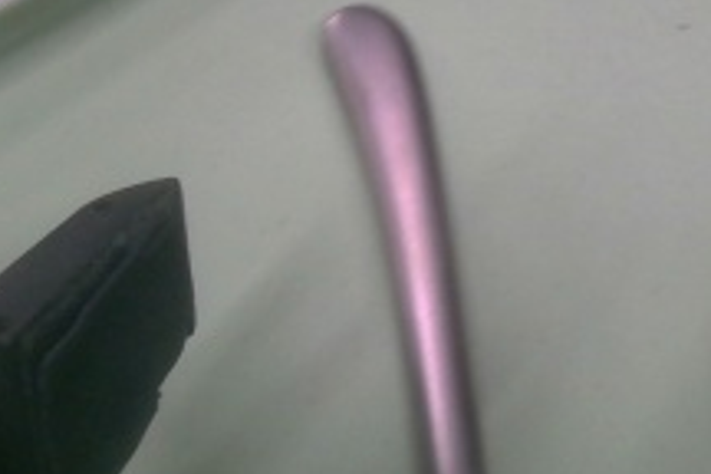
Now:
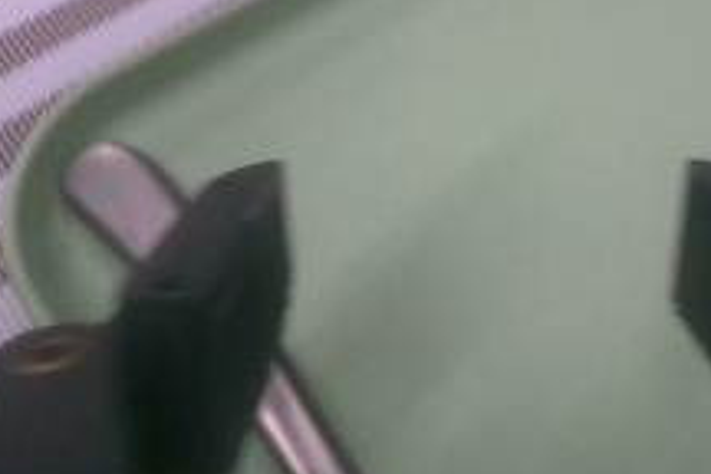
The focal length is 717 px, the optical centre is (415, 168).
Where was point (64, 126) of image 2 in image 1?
out of view
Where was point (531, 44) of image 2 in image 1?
[250, 114]
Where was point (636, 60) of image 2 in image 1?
[378, 124]
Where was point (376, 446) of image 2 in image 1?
out of view
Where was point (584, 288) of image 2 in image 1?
[298, 427]
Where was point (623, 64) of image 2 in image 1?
[362, 130]
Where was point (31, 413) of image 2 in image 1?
on the gripper
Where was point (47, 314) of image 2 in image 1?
out of view
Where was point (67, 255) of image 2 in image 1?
out of view
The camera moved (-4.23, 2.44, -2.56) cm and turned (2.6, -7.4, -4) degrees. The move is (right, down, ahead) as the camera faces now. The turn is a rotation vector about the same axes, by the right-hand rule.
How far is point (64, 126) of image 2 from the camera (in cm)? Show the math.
Match in image 1: out of view, so can't triangulate
Estimated depth ≈ 14.5 cm
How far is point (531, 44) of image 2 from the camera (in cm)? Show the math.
Match in image 1: (250, 114)
Lens distortion: small
Without the rotation = (250, 114) rotated by (-2.6, 7.4, 4) degrees = (348, 140)
Shift in x = 348 − 531 = -183 px
Pixels from centre = 348 − 415 = -67 px
Depth = (focal length × move right − pixels from centre × move ahead) ÷ shift = (717 × (-4.23) − (-67) × (-2.56)) ÷ (-183) = (-3032.91 − 171.52) ÷ (-183) = -3204.43 ÷ (-183) = 17.5 cm
